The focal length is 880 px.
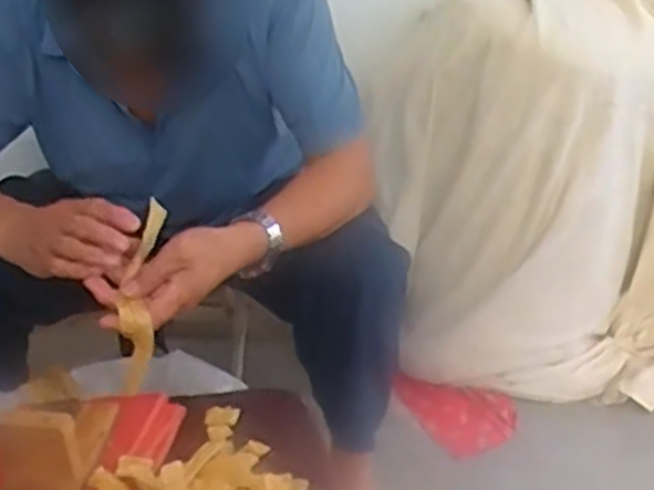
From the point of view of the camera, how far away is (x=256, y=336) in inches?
61.50

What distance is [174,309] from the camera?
849 mm

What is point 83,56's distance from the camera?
0.97 meters

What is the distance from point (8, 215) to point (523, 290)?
800 mm

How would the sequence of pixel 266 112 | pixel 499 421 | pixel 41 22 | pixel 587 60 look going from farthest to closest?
pixel 499 421 → pixel 587 60 → pixel 266 112 → pixel 41 22

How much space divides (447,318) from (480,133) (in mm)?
319

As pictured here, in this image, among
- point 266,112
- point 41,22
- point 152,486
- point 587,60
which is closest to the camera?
point 152,486

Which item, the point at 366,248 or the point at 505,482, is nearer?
the point at 366,248

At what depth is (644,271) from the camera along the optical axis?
1516mm

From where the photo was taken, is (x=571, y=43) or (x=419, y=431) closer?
(x=571, y=43)

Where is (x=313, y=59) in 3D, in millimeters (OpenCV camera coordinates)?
(-15, -212, 1005)

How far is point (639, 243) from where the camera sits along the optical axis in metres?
1.50

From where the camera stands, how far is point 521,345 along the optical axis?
1439mm

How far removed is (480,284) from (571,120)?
303 mm

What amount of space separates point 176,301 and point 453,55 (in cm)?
65.8

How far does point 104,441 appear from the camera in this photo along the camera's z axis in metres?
0.79

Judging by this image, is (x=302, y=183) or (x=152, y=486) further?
(x=302, y=183)

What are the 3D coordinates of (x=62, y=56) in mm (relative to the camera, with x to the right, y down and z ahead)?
(-292, -208, 980)

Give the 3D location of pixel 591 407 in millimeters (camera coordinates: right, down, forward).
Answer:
(445, 274, 1472)

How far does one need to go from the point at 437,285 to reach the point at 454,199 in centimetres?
15.4

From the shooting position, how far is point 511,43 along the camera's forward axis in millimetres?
1246

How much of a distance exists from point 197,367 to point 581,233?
649mm

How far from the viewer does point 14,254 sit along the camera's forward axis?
3.072 ft
